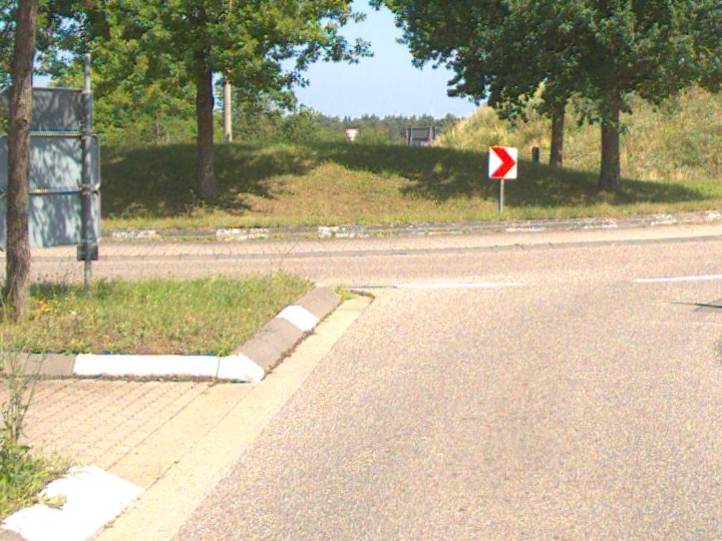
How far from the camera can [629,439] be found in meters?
9.11

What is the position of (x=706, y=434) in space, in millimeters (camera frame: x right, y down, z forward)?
(2000, 906, 9322)

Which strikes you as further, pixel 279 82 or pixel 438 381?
pixel 279 82

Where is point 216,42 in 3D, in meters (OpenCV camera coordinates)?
(-2.24, -3.39, 25.29)

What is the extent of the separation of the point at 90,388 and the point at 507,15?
20.2 m

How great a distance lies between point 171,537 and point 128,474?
4.14ft

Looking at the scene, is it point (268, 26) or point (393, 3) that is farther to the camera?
point (393, 3)

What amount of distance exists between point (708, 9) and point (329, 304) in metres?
14.4

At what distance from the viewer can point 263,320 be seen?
13629 mm

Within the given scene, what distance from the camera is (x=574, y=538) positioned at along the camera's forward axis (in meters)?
6.68

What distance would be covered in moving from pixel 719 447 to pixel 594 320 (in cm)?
641

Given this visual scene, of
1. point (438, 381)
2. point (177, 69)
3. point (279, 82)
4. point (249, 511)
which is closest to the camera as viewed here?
point (249, 511)

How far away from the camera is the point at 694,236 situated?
25338mm

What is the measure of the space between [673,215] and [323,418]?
19147 millimetres

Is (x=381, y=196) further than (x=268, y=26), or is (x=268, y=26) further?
(x=381, y=196)

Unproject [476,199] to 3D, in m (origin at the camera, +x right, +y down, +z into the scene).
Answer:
(2.12, -1.22, 29.44)

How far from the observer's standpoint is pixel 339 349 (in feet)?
43.1

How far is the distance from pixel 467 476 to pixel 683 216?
68.2ft

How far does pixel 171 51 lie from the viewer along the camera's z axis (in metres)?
25.1

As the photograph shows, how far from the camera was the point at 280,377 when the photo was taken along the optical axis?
1162cm

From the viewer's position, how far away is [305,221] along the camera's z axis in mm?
25365

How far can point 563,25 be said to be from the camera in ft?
91.0

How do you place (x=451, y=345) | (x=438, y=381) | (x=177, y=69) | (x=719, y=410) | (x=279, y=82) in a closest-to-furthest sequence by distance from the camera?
(x=719, y=410), (x=438, y=381), (x=451, y=345), (x=177, y=69), (x=279, y=82)
